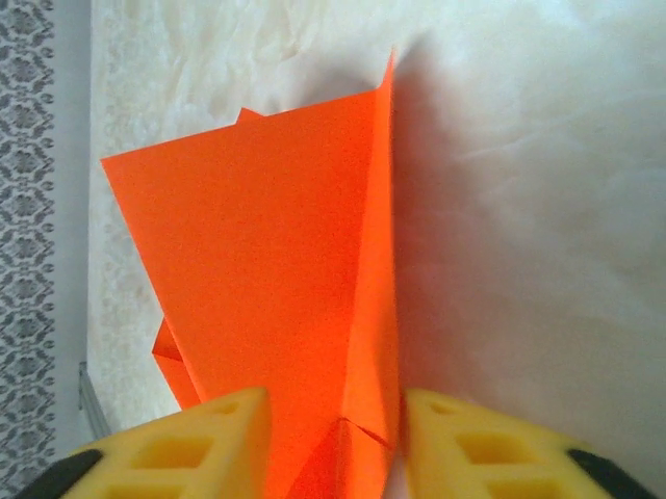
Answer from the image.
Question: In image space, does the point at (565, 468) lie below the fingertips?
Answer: yes

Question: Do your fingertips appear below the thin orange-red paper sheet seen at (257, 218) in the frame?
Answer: yes

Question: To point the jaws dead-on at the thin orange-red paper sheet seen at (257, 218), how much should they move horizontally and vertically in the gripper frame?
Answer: 2.0 cm left, 3.4 cm up

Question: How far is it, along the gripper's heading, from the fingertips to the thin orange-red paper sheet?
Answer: roughly 3.3 cm

